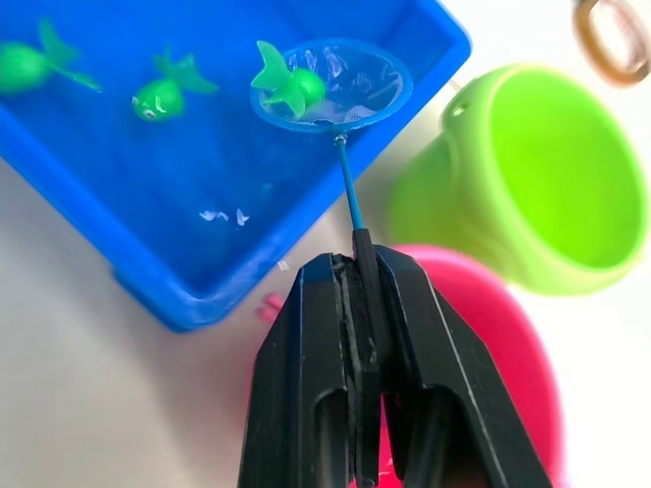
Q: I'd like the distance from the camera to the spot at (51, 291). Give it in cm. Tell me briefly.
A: 16.3 centimeters, roughly.
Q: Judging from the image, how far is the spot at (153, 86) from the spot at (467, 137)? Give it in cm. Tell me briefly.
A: ~14.5 centimeters
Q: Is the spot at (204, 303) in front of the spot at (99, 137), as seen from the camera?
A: yes
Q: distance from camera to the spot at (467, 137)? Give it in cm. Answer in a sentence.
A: It's about 16.6 centimeters away.
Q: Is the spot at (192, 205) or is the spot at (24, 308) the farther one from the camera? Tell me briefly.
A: The spot at (192, 205), I'd say.
